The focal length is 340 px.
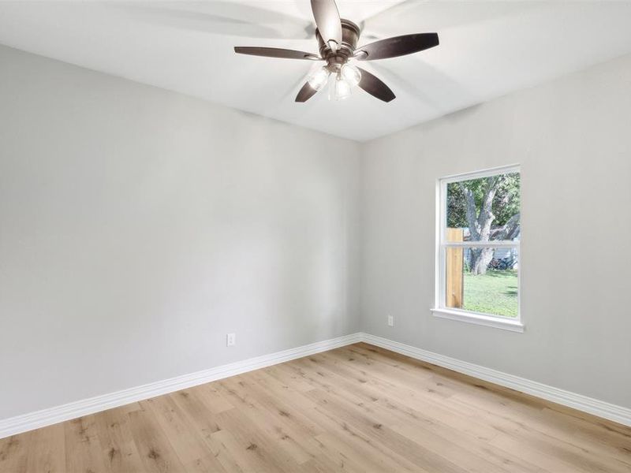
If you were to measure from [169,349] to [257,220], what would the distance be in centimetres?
145

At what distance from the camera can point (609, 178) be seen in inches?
95.8

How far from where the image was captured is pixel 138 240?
2.92m

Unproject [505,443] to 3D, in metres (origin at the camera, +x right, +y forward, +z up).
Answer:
(1.23, 2.16, -1.33)

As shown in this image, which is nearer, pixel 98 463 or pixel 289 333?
pixel 98 463

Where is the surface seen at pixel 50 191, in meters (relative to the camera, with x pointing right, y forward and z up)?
(-1.92, 2.58, 0.32)

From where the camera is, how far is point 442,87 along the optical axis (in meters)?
2.90

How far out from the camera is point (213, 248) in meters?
3.31

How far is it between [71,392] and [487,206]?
3835 millimetres

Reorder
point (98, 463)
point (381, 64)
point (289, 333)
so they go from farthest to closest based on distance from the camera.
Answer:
point (289, 333) > point (381, 64) > point (98, 463)

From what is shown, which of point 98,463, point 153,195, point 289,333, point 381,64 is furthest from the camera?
point 289,333

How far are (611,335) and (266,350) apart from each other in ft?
9.75

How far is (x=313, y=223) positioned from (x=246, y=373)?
1761mm

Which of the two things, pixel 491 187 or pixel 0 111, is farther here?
pixel 491 187

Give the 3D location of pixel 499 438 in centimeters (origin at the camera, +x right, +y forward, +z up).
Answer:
(121, 221, -133)

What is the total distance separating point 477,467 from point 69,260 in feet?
10.1

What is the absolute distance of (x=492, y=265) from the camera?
3.23m

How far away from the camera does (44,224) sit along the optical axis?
255 centimetres

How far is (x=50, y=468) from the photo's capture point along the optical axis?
2055mm

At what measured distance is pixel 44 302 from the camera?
2547 mm

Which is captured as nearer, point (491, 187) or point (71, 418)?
point (71, 418)

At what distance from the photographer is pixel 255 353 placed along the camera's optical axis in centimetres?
355

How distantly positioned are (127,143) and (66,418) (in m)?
2.13
